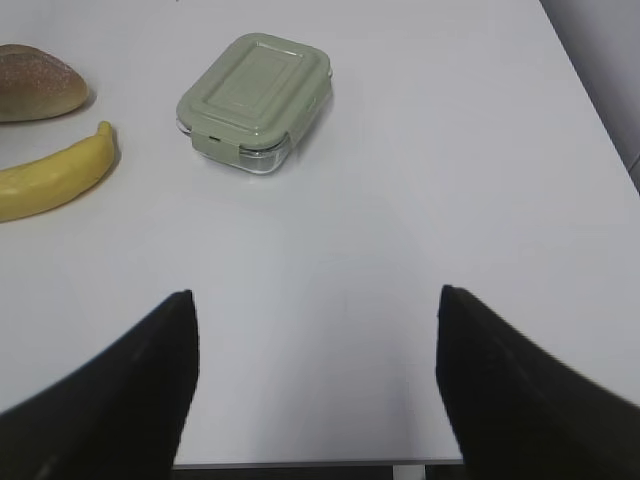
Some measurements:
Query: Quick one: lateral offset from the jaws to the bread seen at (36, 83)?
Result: 24.6 cm to the left
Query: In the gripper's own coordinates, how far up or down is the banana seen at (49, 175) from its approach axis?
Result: 5.8 cm down
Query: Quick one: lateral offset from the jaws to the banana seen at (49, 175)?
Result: 21.1 cm to the left
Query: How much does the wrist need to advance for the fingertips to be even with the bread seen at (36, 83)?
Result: 36.5 cm
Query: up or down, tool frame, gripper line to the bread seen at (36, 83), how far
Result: 0.2 cm up
